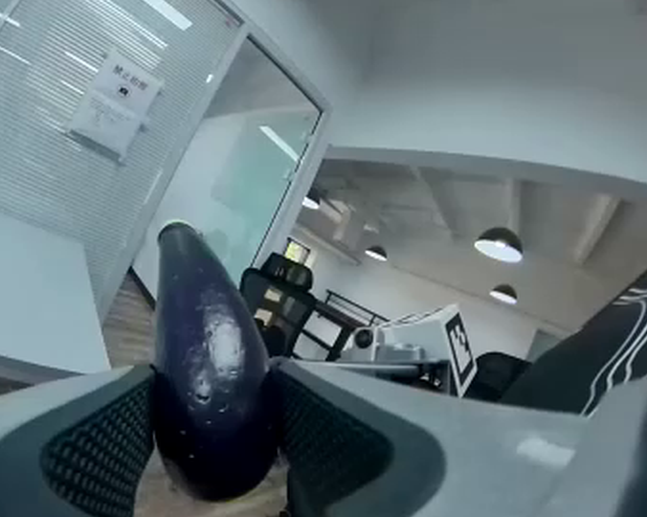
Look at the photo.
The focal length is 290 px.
From the viewpoint of this photo, the point at (326, 98) is 2.18 m away.
From the viewpoint of this photo, the point at (353, 213) is 5.69 m away.
From the viewpoint of this photo, the point at (10, 89) is 0.64 m away.
From the viewpoint of this photo, the point at (129, 8) is 0.93 m away.
From the viewpoint of this photo, the point at (259, 44) is 1.61 m away.
From the viewpoint of this photo, the point at (314, 79) is 2.04 m away.
The depth at the point at (167, 98) is 1.25 m.
The estimated distance from the point at (10, 89) to the point at (326, 98) is 2.15 m.
